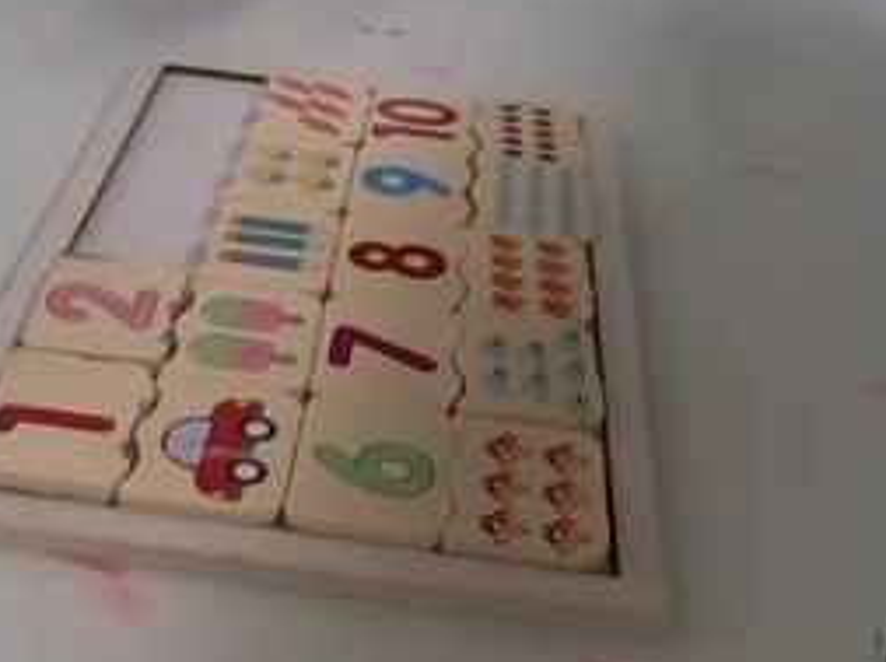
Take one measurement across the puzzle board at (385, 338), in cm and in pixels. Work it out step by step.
Real span ≈ 13.3 cm
Opposite edges: (0, 289), (635, 370)
Span in the image = √((635 − 0)² + (370 − 289)²) = 640 px
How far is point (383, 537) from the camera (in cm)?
23.6
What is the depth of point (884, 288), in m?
0.322
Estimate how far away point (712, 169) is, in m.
0.362
